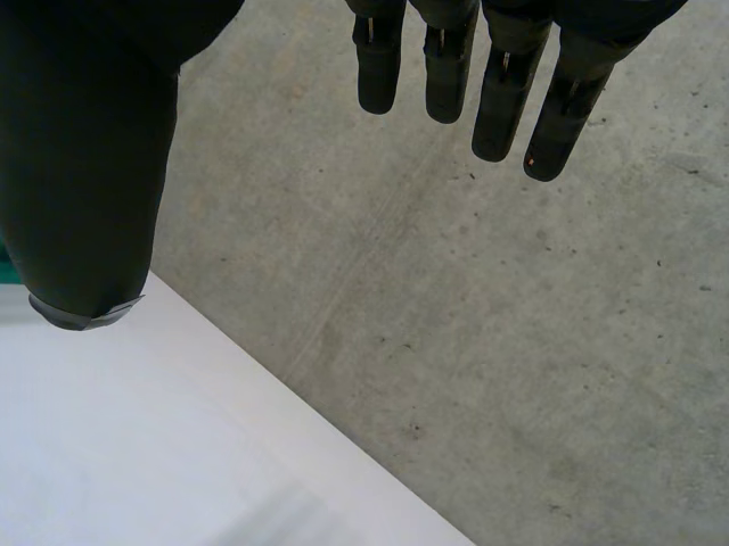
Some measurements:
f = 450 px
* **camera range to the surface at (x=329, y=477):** 55 centimetres
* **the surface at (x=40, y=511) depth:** 31 centimetres
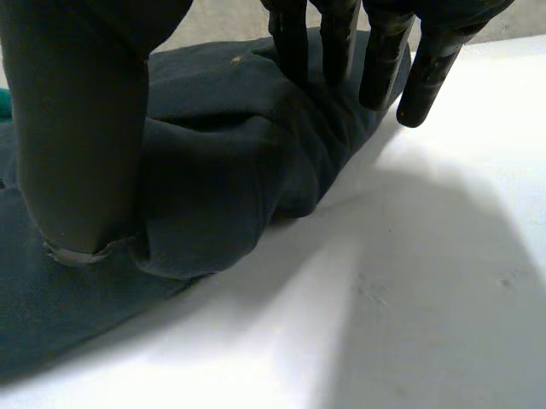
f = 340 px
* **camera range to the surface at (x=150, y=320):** 13 centimetres
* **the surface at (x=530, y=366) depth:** 9 centimetres
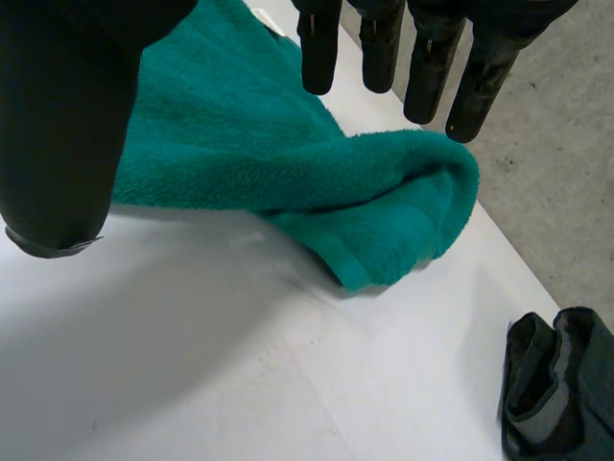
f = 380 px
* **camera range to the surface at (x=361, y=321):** 26 centimetres
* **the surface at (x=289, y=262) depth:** 25 centimetres
